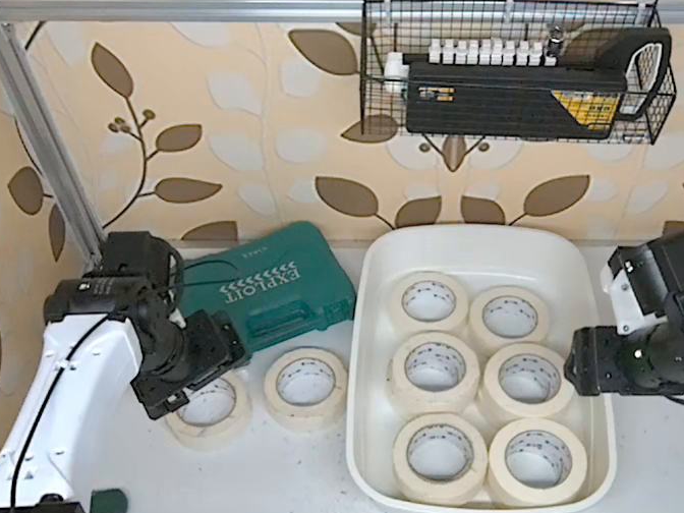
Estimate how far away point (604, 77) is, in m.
0.853
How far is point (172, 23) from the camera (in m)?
0.976
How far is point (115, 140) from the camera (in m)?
1.117
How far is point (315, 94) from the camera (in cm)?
105.1
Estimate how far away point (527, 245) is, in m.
1.126
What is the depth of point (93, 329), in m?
0.576
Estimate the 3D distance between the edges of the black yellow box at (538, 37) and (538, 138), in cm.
11.7
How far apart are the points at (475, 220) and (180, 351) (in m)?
0.647
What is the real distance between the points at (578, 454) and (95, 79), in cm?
81.8
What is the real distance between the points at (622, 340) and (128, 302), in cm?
44.9
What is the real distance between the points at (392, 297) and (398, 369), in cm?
17.1
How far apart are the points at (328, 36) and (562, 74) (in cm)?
32.5
